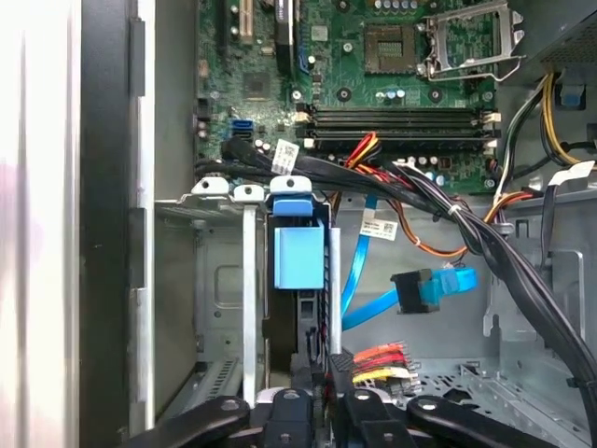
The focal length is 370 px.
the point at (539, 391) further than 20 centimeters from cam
yes
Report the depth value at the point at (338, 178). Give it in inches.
9.0
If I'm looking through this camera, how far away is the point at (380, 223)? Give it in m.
0.257
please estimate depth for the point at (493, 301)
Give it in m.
0.256
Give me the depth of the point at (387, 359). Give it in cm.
17.6
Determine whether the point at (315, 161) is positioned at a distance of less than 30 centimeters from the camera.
yes
